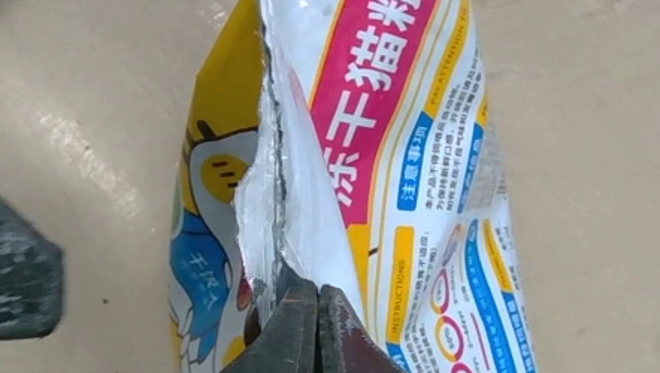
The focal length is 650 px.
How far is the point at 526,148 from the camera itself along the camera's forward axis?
46.5 centimetres

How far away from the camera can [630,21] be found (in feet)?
1.67

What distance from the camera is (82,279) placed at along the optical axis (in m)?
0.38

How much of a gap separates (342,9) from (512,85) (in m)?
0.32

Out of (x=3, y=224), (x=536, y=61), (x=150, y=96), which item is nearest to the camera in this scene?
(x=3, y=224)

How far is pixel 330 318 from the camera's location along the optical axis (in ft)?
0.39

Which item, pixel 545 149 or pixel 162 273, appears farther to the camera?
pixel 545 149

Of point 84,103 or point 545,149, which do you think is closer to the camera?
point 84,103

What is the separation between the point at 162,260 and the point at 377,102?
0.25m

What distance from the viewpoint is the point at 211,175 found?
24.0 cm

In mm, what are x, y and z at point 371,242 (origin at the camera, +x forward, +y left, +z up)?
(186, -12, -16)

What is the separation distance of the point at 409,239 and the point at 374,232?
0.59 inches

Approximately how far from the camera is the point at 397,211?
19.3cm

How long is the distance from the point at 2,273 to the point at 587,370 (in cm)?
43.2

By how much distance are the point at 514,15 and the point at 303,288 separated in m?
0.40

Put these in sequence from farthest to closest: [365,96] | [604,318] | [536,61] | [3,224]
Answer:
[536,61] > [604,318] > [365,96] > [3,224]

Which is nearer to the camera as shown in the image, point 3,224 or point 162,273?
point 3,224

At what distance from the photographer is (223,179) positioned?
0.24 meters

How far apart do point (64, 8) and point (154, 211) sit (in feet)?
0.46

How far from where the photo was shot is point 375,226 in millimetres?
187

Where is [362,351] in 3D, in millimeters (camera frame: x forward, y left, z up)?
(101, -5, -26)

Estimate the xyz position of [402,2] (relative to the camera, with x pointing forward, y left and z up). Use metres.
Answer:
(0.191, -0.021, 0.053)

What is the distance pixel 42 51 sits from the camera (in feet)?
1.32
